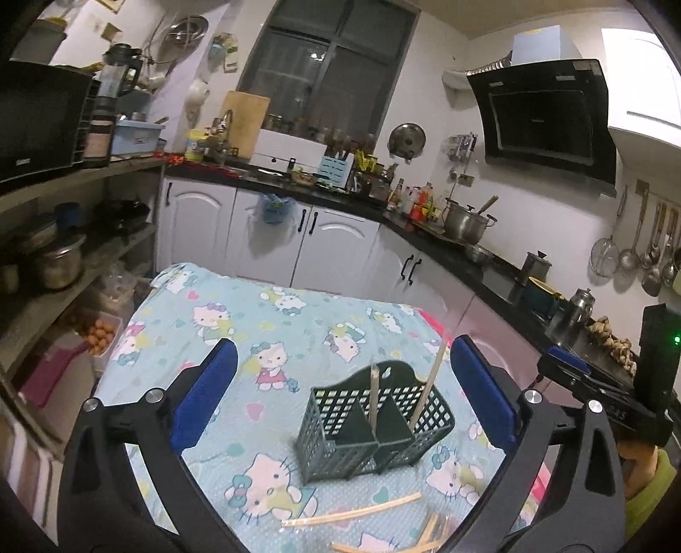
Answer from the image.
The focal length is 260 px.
From the viewpoint of this photo, point (305, 85) is 1.64m away.
As far as I can tell, point (442, 109) is 1.77m from the camera.
Depth comparison of point (181, 215) and point (412, 321): the farther is point (181, 215).
As far as I can tell, point (145, 275) is 1.10m from the camera.
As far as I can tell, point (223, 155) is 1.46m from the camera.
The distance from point (442, 109) to point (305, 85) is 1.13m.
Measured from the camera, point (376, 101) is 1.76m away.
The actual distance between point (223, 155) and point (412, 321) is close to 1.50m.
